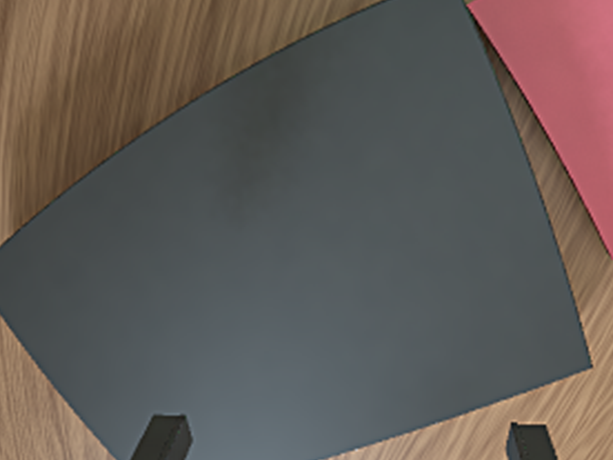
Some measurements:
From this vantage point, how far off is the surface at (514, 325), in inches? 5.8 in
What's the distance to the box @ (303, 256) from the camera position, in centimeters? 15.2 cm
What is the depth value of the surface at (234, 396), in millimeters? 175 mm
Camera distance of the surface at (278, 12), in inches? 6.2 in
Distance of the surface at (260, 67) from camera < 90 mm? no
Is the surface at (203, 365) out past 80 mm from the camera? yes
